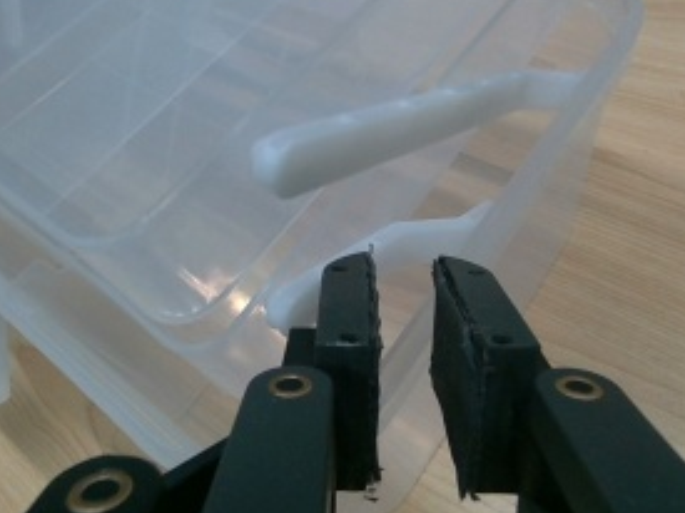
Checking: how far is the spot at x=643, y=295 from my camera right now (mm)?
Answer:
210
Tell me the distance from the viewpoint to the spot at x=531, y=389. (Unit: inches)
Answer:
2.9
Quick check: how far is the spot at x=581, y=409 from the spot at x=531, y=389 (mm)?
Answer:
9
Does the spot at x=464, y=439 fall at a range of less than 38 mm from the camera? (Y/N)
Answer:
N
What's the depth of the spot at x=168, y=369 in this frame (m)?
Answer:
0.238
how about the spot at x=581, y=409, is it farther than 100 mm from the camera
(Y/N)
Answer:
N
